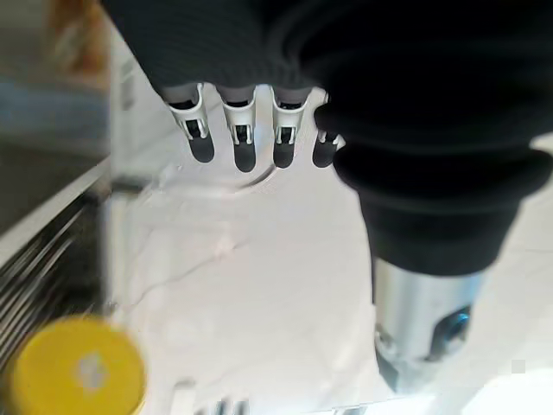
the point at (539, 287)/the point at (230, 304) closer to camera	point at (230, 304)
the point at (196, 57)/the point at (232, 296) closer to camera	point at (196, 57)
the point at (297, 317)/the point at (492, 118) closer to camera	point at (492, 118)
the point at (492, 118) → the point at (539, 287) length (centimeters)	124
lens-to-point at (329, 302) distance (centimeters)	87
